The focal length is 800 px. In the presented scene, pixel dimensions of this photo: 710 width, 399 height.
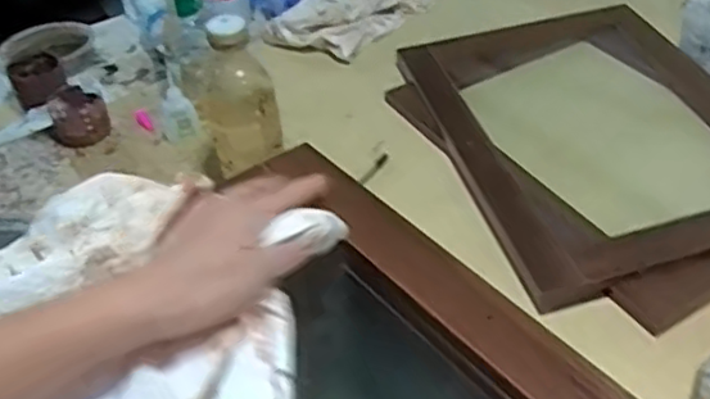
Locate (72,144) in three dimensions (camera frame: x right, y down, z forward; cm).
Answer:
(-34.8, -7.0, 102.2)

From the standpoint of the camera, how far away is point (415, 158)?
0.913m

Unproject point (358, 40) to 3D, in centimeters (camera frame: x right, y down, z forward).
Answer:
(0.6, -22.5, 111.6)

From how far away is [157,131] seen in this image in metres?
1.001

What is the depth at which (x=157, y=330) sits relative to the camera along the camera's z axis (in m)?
0.474

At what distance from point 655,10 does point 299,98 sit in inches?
23.04

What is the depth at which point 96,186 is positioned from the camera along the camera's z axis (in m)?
0.580

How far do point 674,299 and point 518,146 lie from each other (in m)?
0.293

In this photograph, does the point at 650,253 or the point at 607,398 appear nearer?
the point at 607,398

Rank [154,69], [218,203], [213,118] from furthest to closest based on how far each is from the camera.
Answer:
1. [154,69]
2. [213,118]
3. [218,203]

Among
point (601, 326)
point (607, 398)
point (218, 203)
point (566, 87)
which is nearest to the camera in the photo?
point (607, 398)

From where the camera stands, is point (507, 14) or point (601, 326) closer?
point (601, 326)

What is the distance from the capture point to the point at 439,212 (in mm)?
856

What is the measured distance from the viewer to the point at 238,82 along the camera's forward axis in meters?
0.809

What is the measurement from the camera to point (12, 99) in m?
1.100

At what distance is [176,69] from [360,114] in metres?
0.237

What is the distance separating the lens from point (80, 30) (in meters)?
1.178

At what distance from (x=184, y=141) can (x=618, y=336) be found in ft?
1.849

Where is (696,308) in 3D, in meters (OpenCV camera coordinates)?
(0.314, 0.101, 0.718)

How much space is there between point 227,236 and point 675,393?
416 mm

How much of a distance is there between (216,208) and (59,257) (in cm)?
10.3

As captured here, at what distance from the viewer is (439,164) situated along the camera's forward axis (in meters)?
0.882

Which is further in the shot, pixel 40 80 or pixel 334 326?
pixel 40 80
